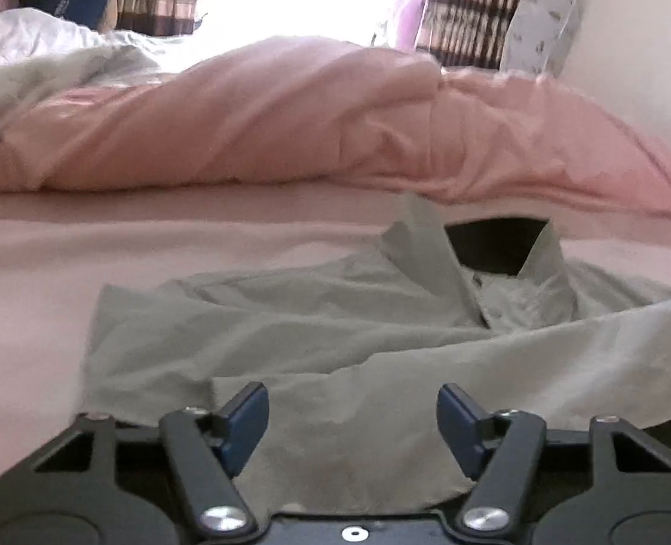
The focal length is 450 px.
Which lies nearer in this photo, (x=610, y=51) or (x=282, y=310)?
(x=282, y=310)

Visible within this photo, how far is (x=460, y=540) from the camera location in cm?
5.3

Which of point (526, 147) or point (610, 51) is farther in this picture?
point (610, 51)

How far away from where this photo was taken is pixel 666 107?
4.316 ft

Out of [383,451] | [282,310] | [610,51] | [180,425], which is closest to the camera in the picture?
[180,425]

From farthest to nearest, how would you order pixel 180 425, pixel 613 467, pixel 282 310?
pixel 282 310 → pixel 180 425 → pixel 613 467

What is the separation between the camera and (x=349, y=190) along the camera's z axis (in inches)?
20.19

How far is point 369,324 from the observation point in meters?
0.272

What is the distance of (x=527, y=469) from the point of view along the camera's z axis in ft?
0.227

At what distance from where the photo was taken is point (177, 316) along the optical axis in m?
0.248

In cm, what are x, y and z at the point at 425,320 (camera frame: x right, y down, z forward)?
(6.2, 3.3, 29.6)

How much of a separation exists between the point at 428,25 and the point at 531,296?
6.904 ft

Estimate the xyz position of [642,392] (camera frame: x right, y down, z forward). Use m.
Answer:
(0.206, 0.081, 0.236)

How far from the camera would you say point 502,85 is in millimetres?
673

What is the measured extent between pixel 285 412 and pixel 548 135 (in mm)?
606

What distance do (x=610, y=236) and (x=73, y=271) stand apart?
2.001 feet

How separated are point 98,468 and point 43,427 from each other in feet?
0.541

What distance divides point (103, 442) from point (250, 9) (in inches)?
113.88

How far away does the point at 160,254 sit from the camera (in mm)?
323

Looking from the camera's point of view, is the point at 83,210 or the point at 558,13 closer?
the point at 83,210

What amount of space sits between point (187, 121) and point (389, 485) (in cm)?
36.8

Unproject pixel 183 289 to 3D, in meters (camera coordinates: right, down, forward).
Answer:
(-0.102, 0.011, 0.284)

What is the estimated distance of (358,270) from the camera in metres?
0.329
